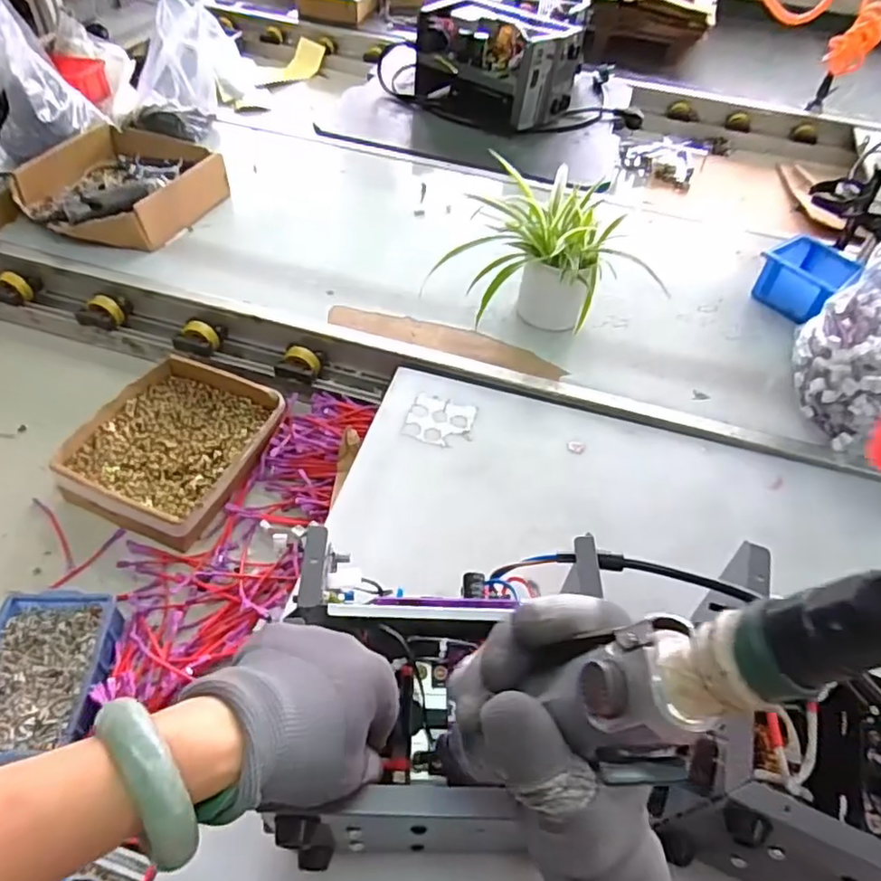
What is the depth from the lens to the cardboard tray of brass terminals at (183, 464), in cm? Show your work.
Opposite edges: (210, 366), (119, 527)
Real span across the line of sight ≈ 22.3 cm
Span in the image = √((210 - 119)² + (527 - 366)²) = 185 px
Focal length ≈ 610 px
Depth = focal length · real span / span in the image = 610 · 22.3 / 185 = 73.5 cm
